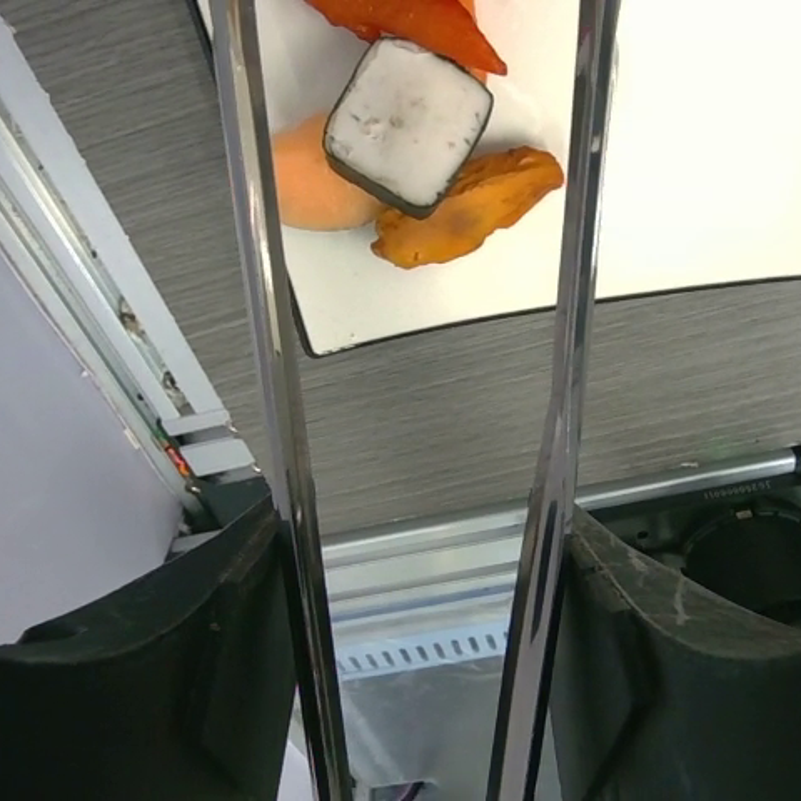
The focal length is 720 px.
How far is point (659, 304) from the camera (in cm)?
30.0
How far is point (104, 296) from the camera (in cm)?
31.6
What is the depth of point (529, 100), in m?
0.236
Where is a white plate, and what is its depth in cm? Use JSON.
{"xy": [758, 90], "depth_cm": 23.1}
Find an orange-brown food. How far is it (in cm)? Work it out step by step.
Position in the image: (508, 179)
Edges: (382, 257), (553, 159)
Span in the image = √((553 - 382)² + (257 - 159)²) = 197 px
True span ≈ 6.5 cm
Depth = focal length × true span / span in the image = 720 × 6.5 / 197 = 23.8 cm
